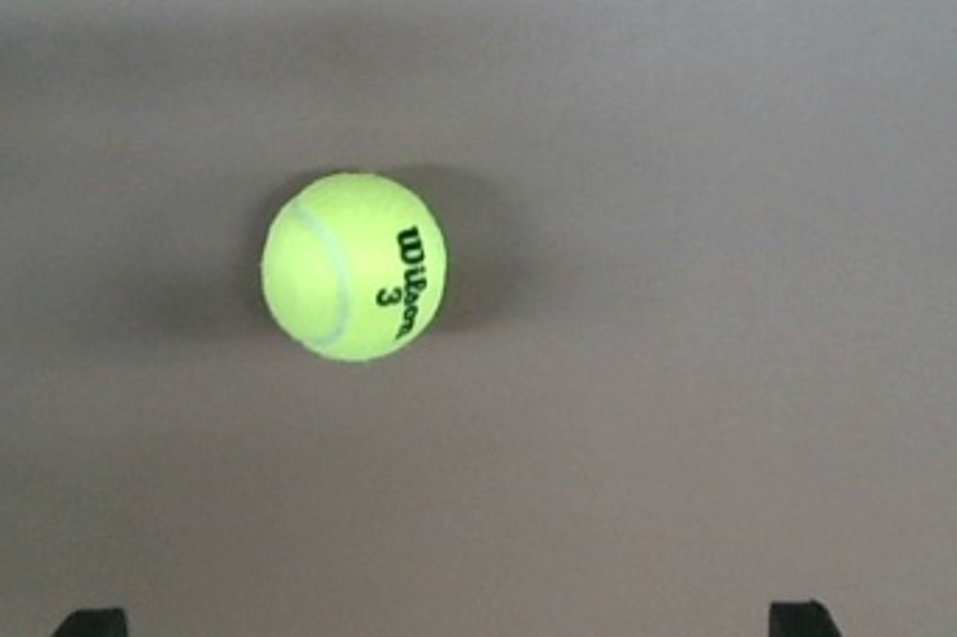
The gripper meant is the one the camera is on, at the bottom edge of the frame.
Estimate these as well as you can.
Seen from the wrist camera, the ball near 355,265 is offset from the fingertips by 45 mm left.
